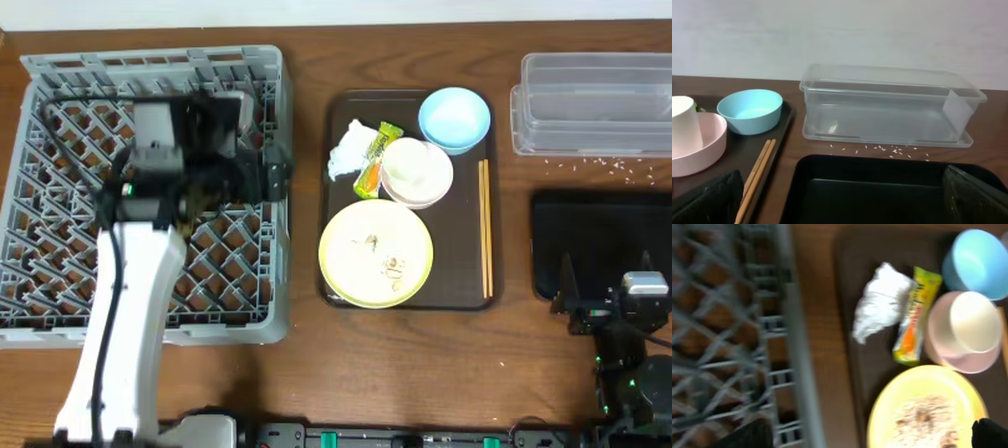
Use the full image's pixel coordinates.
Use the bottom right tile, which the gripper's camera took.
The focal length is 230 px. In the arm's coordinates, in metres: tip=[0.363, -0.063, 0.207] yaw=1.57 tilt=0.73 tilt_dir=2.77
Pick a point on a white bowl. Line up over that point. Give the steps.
White bowl: pixel (976, 323)
Going straight down, the gripper lands at: (817, 410)
Offset right in the image ≈ 0.189 m
Offset up in the image ≈ 0.109 m
Image right, in the arm's axes = (cos(yaw), sin(yaw)) = (cos(1.57), sin(1.57)) = (0.001, 1.000)
Image up, in the arm's axes = (-sin(yaw), cos(yaw)) = (-1.000, 0.001)
Move = offset right × image right + offset up × image up = 0.189 × (0.001, 1.000) + 0.109 × (-1.000, 0.001) = (-0.109, 0.189) m
New position = tip + move = (0.363, -0.063) + (-0.109, 0.189) = (0.254, 0.126) m
Distance to move = √((-0.109)² + 0.189²) = 0.218 m
Lined up to begin with (within 0.02 m)? 0.218 ≥ 0.02, so no
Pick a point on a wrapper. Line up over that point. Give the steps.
Wrapper: pixel (915, 313)
Going straight down, the gripper lands at: (817, 410)
Offset right in the image ≈ 0.127 m
Offset up in the image ≈ 0.133 m
Image right, in the arm's axes = (cos(yaw), sin(yaw)) = (cos(1.57), sin(1.57)) = (0.001, 1.000)
Image up, in the arm's axes = (-sin(yaw), cos(yaw)) = (-1.000, 0.001)
Move = offset right × image right + offset up × image up = 0.127 × (0.001, 1.000) + 0.133 × (-1.000, 0.001) = (-0.133, 0.127) m
New position = tip + move = (0.363, -0.063) + (-0.133, 0.127) = (0.230, 0.064) m
Distance to move = √((-0.133)² + 0.127²) = 0.184 m
Lined up to begin with (within 0.02 m)? 0.184 ≥ 0.02, so no
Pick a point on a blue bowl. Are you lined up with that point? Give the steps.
Blue bowl: pixel (978, 264)
Going straight down, the gripper lands at: (817, 410)
Offset right in the image ≈ 0.262 m
Offset up in the image ≈ 0.246 m
Image right, in the arm's axes = (cos(yaw), sin(yaw)) = (cos(1.57), sin(1.57)) = (0.001, 1.000)
Image up, in the arm's axes = (-sin(yaw), cos(yaw)) = (-1.000, 0.001)
Move = offset right × image right + offset up × image up = 0.262 × (0.001, 1.000) + 0.246 × (-1.000, 0.001) = (-0.246, 0.262) m
New position = tip + move = (0.363, -0.063) + (-0.246, 0.262) = (0.117, 0.199) m
Distance to move = √((-0.246)² + 0.262²) = 0.359 m
Lined up (within 0.02 m)? 0.359 ≥ 0.02, so no
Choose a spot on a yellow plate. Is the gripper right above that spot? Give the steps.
Yellow plate: pixel (927, 421)
Going straight down, the gripper lands at: (817, 410)
Offset right in the image ≈ 0.154 m
Offset up in the image ≈ -0.016 m
Image right, in the arm's axes = (cos(yaw), sin(yaw)) = (cos(1.57), sin(1.57)) = (0.001, 1.000)
Image up, in the arm's axes = (-sin(yaw), cos(yaw)) = (-1.000, 0.001)
Move = offset right × image right + offset up × image up = 0.154 × (0.001, 1.000) + (-0.016) × (-1.000, 0.001) = (0.016, 0.154) m
New position = tip + move = (0.363, -0.063) + (0.016, 0.154) = (0.379, 0.091) m
Distance to move = √(0.016² + 0.154²) = 0.155 m
Lined up (within 0.02 m)? 0.155 ≥ 0.02, so no
